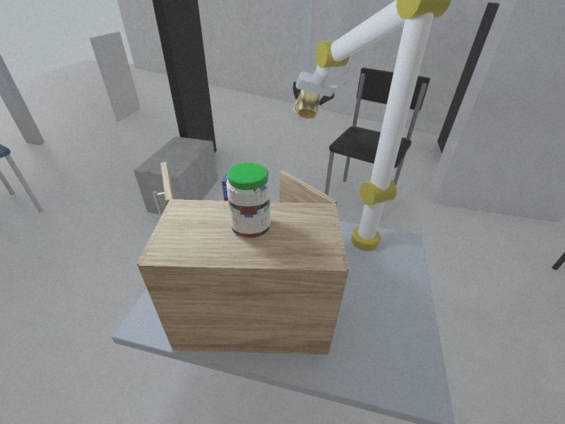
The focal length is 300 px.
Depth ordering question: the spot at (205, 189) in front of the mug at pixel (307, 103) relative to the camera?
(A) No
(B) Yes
A
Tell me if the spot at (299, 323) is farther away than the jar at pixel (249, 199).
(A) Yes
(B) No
A
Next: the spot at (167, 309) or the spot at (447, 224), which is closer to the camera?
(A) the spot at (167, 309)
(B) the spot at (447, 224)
A
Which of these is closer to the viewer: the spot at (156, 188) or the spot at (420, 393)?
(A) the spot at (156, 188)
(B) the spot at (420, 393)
B
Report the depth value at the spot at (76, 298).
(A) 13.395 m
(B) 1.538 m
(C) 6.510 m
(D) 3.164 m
B
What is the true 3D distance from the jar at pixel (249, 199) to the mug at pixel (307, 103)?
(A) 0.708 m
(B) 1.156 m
A
